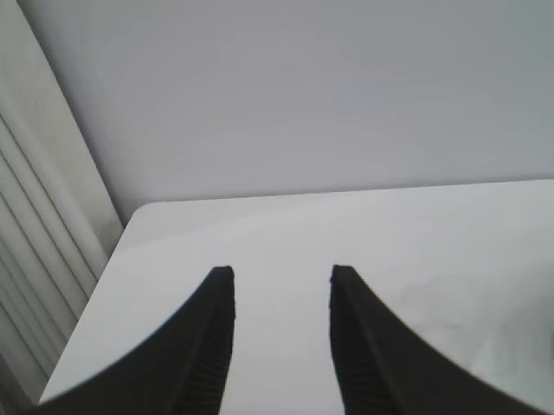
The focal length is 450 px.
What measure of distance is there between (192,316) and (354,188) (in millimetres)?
649

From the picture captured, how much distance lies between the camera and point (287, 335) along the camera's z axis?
0.472m

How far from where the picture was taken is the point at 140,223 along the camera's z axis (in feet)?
2.189

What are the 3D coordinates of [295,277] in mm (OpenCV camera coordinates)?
(17, 99, 536)

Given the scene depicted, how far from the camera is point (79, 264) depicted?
0.676m

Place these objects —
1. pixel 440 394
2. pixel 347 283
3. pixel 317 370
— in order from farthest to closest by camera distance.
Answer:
pixel 317 370 → pixel 347 283 → pixel 440 394

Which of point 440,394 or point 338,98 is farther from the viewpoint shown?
point 338,98

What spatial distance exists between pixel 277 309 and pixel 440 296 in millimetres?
180

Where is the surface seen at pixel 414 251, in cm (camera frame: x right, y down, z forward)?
(16.4, 6.9, 55.5)

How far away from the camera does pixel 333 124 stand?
0.647 m

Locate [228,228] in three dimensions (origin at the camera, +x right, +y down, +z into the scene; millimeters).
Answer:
(-75, 46, 630)

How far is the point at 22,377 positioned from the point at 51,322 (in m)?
0.103

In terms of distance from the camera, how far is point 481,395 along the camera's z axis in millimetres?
66

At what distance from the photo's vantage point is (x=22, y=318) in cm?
67.9

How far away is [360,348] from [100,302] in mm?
530

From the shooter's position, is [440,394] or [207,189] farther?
[207,189]

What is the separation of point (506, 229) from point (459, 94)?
0.190 metres

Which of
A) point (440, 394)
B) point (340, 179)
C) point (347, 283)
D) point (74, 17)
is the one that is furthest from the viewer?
point (340, 179)

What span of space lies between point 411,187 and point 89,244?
1.612 feet

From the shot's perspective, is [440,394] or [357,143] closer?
[440,394]

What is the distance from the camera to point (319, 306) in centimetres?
49.9

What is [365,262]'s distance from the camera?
1.795 ft

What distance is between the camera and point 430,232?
0.580 metres
